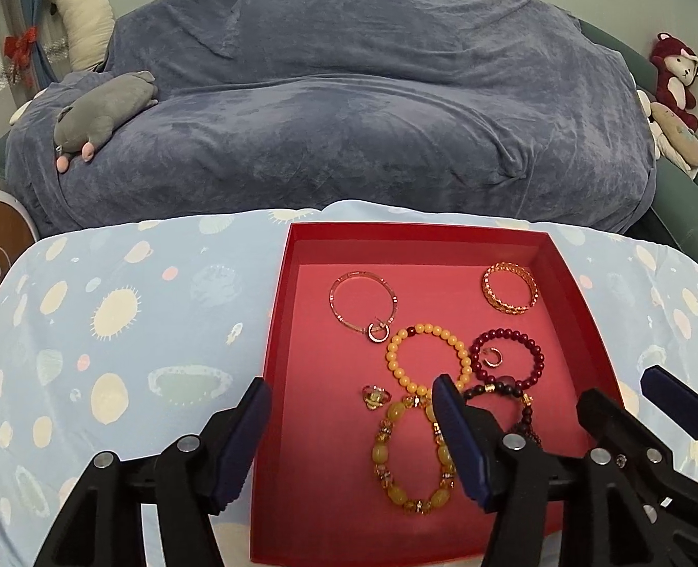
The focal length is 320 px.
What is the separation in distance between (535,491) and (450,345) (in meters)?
0.19

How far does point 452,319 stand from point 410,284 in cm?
4.8

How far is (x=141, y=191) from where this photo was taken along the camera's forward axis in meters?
0.68

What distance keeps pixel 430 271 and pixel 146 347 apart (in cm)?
26.6

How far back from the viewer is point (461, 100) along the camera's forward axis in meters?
0.76

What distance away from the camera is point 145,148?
0.65 metres

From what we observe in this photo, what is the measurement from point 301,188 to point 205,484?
0.72m

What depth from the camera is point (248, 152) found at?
66.0cm

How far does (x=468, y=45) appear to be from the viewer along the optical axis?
2.613 ft

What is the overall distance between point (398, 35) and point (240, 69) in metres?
0.55

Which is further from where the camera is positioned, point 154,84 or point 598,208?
point 154,84

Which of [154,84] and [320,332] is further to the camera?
[154,84]

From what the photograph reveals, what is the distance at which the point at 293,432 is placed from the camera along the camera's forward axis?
0.629ft

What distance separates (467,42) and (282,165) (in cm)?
80.0

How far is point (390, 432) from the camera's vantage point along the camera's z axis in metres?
0.19

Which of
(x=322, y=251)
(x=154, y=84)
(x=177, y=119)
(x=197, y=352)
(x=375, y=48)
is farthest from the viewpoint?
(x=154, y=84)

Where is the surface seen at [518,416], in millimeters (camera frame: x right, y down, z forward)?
(126, 97, 194)

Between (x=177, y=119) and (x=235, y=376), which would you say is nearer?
(x=235, y=376)

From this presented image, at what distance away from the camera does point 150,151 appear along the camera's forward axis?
64.6 centimetres

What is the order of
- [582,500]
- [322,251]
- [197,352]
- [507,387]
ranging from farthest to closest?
[322,251], [197,352], [507,387], [582,500]

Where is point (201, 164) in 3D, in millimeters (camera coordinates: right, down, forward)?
(-357, -291, 666)

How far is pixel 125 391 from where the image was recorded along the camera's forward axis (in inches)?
7.95

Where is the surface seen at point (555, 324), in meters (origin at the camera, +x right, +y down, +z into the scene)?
(0.187, 0.035, 0.239)
